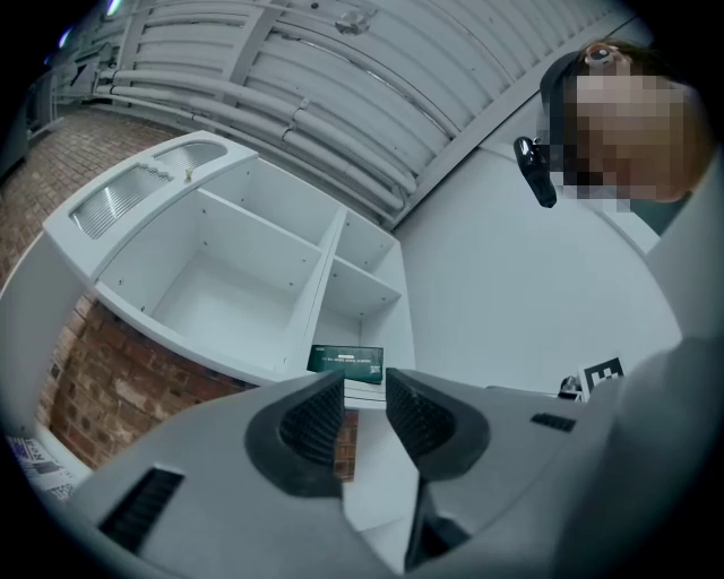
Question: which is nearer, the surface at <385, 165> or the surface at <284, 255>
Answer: the surface at <284, 255>

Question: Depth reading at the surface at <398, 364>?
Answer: around 45.1 cm

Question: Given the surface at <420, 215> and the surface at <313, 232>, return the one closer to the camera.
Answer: the surface at <313, 232>

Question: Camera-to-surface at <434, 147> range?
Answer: around 120.4 cm

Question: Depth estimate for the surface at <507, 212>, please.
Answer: around 68.5 cm

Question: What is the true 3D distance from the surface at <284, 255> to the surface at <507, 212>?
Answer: around 104.6 cm

